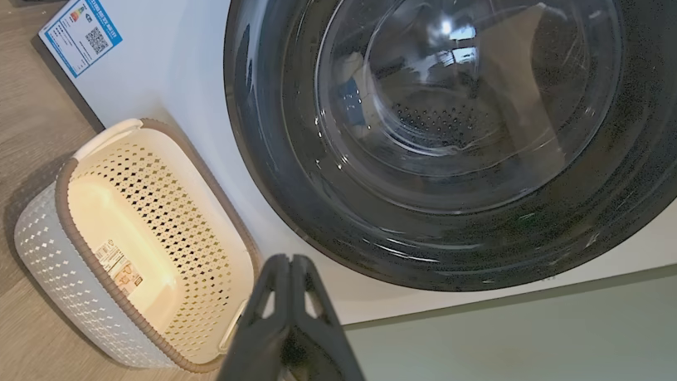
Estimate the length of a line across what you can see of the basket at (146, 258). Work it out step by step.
True span ≈ 24.2 cm
Edges: (71, 320), (224, 196)
Span in the image = √((224 − 71)² + (320 − 196)²) = 197 px
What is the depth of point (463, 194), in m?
0.459
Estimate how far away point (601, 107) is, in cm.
37.0
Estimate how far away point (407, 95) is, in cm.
44.7
